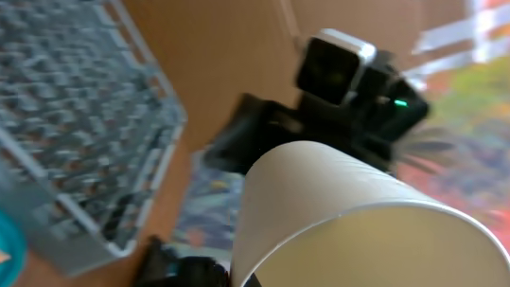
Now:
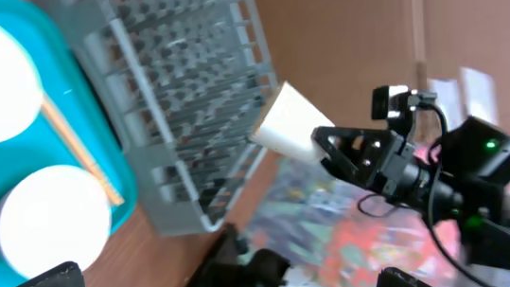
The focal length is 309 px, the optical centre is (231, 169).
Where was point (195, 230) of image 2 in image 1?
[106, 259]
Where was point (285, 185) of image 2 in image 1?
[205, 178]
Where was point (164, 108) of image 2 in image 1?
[35, 137]
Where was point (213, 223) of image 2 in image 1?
[122, 247]
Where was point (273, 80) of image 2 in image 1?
[164, 80]
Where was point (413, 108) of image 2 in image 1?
moved
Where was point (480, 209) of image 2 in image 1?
moved
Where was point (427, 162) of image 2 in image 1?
moved
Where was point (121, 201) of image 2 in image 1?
[5, 257]
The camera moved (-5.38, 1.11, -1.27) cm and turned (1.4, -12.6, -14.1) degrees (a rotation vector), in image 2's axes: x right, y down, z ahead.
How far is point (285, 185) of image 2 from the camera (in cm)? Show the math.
Match in image 1: (205, 178)
Lens distortion: small
Without the rotation = (205, 178) rotated by (-1.4, 12.6, 14.1) degrees = (270, 187)
Shift in x = 270 - 285 = -15 px
Pixels from centre = 270 - 231 = 39 px
Depth = (focal length * move right - pixels from centre * move ahead) / shift = (309 * (-5.38) - 39 * (-1.27)) / (-15) = (-1662.42 - (-49.53)) / (-15) = -1612.89 / (-15) = 107.5 cm
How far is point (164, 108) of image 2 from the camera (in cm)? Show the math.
Match in image 1: (35, 137)
Lens distortion: small
Without the rotation = (35, 137) rotated by (-1.4, 12.6, 14.1) degrees = (131, 113)
Shift in x = 131 - 164 = -33 px
Pixels from centre = 131 - 231 = -100 px
Depth = (focal length * move right - pixels from centre * move ahead) / shift = (309 * (-5.38) - (-100) * (-1.27)) / (-33) = (-1662.42 - 127) / (-33) = -1789.42 / (-33) = 54.2 cm
